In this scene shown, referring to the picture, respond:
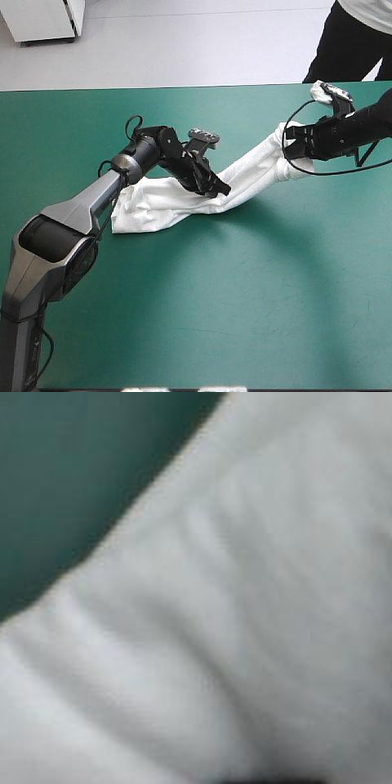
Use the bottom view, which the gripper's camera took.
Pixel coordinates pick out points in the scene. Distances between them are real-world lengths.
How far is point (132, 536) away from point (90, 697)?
19 mm

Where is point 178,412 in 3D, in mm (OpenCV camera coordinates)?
(-2, -21, 118)

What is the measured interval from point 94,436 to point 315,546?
0.094 ft

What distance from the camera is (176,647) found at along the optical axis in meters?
0.113

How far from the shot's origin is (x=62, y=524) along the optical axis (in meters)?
0.115

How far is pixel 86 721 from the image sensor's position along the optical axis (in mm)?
111

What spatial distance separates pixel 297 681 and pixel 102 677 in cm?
2.3

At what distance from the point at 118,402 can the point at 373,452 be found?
0.100 ft

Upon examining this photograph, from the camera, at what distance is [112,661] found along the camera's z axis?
111mm

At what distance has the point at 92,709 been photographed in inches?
4.38

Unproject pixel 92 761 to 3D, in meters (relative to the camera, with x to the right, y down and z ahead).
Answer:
(-0.012, 0.019, 0.111)

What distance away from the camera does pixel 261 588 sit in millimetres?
114

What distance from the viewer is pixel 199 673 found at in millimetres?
114

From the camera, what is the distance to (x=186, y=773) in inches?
4.51

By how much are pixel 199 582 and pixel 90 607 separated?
13 millimetres

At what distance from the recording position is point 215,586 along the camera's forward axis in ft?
0.371

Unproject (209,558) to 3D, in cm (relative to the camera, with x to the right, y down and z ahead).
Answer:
(0.2, -0.3, 11.3)
